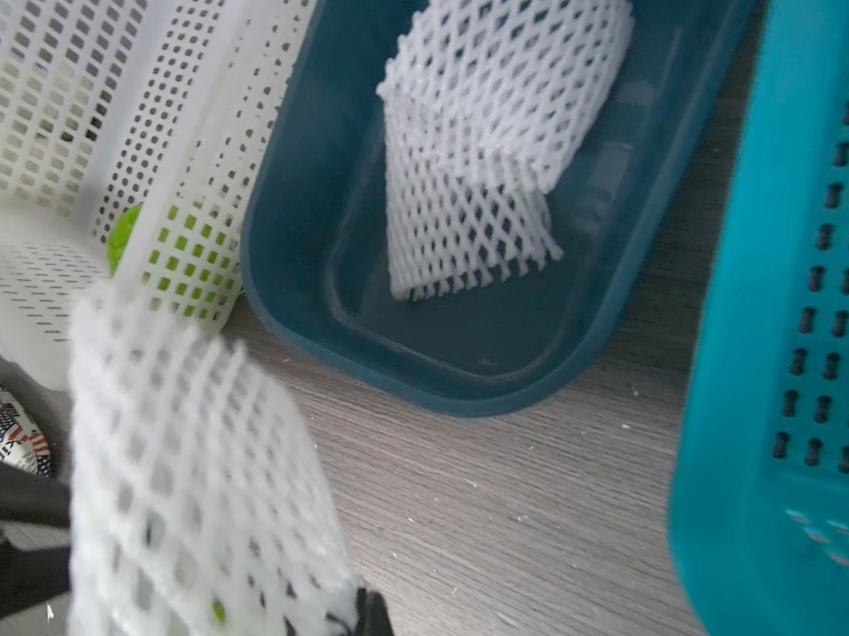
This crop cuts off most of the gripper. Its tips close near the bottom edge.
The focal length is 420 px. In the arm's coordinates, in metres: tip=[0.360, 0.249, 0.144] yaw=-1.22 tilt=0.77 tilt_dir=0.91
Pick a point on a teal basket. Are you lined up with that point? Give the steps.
Teal basket: pixel (804, 474)
Where the gripper would land if lowered straight down: (483, 524)
Gap right in the image ≈ 0.118 m
Gap up in the image ≈ 0.027 m
Image right, in the arm's axes = (cos(yaw), sin(yaw)) = (cos(-1.22), sin(-1.22)) = (0.344, -0.939)
Image up, in the arm's axes = (-sin(yaw), cos(yaw)) = (0.939, 0.344)
Move = gap right × image right + gap up × image up = 0.118 × (0.344, -0.939) + 0.027 × (0.939, 0.344) = (0.066, -0.102) m
New position = tip + move = (0.360, 0.249) + (0.066, -0.102) = (0.426, 0.147) m
Length of the move = √(0.066² + (-0.102)²) = 0.121 m
Lined up (within 0.02 m)? 0.121 ≥ 0.02, so no
